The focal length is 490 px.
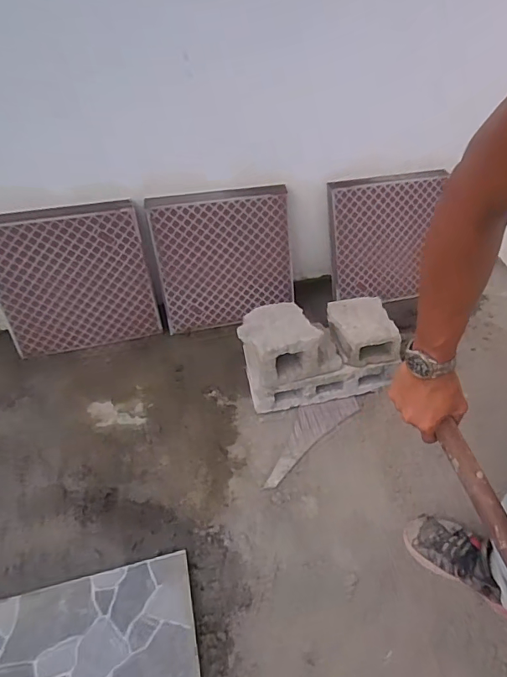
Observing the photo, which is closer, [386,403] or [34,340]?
[386,403]

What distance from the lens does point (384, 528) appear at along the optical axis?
1.017 metres

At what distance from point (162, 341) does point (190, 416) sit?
0.288 metres

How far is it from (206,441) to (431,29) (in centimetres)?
115.4

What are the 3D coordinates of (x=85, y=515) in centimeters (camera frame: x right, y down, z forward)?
(-34.3, 37.3, 108.0)

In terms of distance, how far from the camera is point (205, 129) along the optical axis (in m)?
1.085

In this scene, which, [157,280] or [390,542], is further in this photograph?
[157,280]

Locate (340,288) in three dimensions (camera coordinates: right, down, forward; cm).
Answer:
(27.2, -15.2, 146.5)

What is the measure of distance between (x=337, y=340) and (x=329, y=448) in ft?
0.915

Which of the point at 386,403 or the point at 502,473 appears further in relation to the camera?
the point at 386,403

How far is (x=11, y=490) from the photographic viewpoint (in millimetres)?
1139

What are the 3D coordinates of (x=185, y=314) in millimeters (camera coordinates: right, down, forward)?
(-183, -68, 1429)

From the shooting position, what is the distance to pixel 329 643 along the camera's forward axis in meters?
0.872

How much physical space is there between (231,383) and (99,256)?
464mm

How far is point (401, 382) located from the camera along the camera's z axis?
622 millimetres

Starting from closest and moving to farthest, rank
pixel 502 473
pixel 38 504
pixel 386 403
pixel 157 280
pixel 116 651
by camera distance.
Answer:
pixel 116 651 < pixel 502 473 < pixel 38 504 < pixel 386 403 < pixel 157 280

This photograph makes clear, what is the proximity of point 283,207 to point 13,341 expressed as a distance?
2.610 ft

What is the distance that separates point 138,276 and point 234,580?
2.597 feet

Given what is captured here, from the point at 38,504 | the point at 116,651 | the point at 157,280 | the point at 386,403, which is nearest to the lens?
the point at 116,651

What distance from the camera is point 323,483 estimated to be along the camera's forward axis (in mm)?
1106

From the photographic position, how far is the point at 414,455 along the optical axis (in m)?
1.121

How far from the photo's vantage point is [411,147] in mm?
1331

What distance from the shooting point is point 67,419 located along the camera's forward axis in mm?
1255
